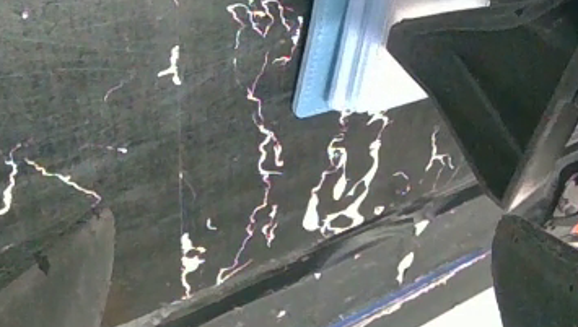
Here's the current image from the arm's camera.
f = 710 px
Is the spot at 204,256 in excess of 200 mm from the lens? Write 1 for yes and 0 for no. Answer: 1
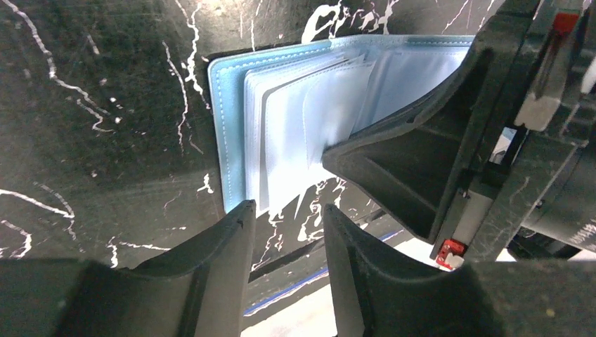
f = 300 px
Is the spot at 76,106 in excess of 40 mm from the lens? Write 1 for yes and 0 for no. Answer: 1
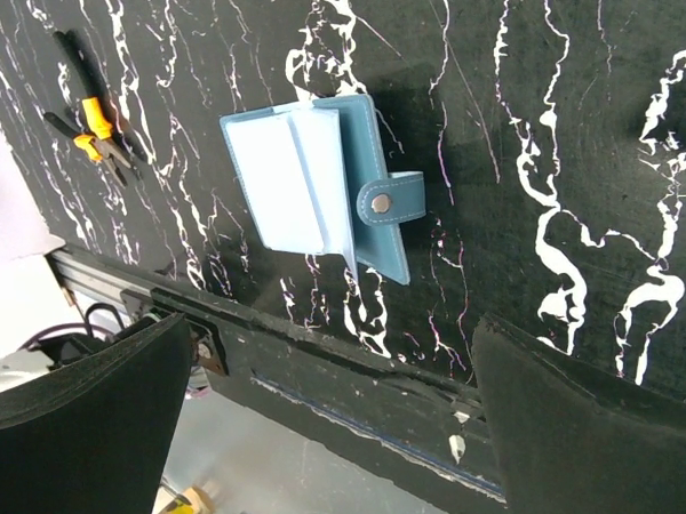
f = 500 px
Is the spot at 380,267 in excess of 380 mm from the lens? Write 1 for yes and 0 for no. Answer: 0
